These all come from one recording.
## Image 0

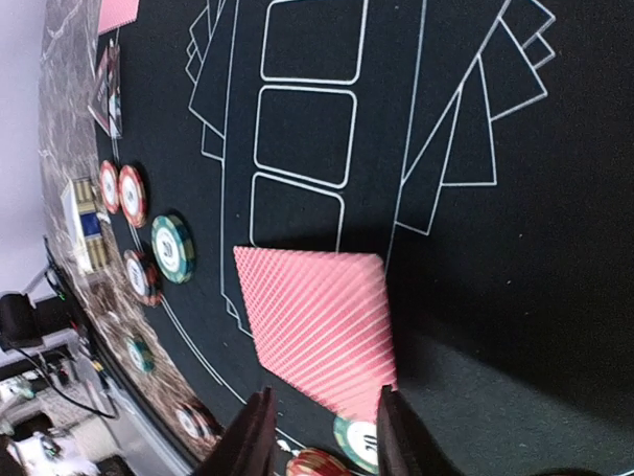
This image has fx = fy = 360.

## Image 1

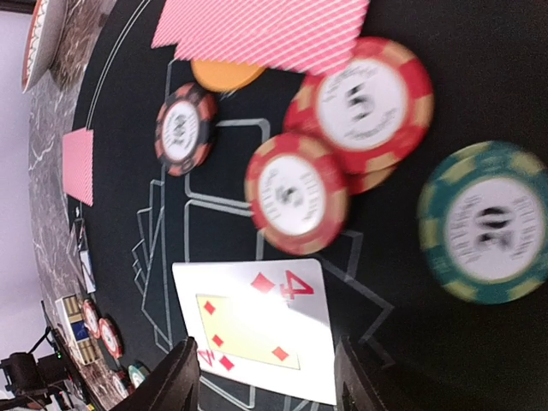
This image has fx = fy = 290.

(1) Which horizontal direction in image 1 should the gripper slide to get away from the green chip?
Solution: left
